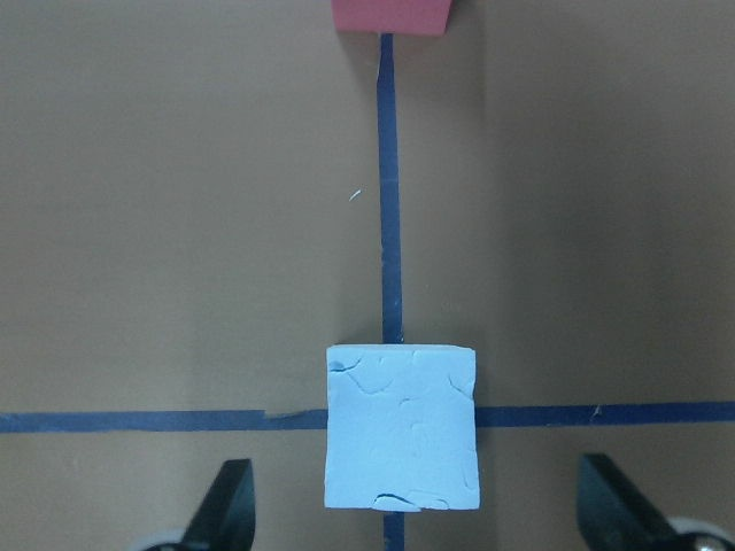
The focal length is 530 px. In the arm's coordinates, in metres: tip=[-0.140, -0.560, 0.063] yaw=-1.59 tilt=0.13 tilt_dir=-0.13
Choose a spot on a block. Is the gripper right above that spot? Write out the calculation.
Block: pixel (402, 450)
Where the gripper would land: (400, 426)
Error right in the picture ~ 0.000 m
Error up in the picture ~ -0.009 m
Picture right, in the arm's axes = (cos(yaw), sin(yaw)) = (cos(-1.59), sin(-1.59)) = (-0.019, -1.000)
Picture up, in the arm's axes = (-sin(yaw), cos(yaw)) = (1.000, -0.019)
Move = error right * picture right + error up * picture up = 0.000 * (-0.019, -1.000) + (-0.009) * (1.000, -0.019) = (-0.009, 0.000) m
Target = tip + move = (-0.140, -0.560) + (-0.009, 0.000) = (-0.149, -0.560) m
Length of the move = sqrt((-0.009)**2 + 0.000**2) = 0.009 m
Lined up (within 0.02 m)? 0.009 < 0.02, so yes
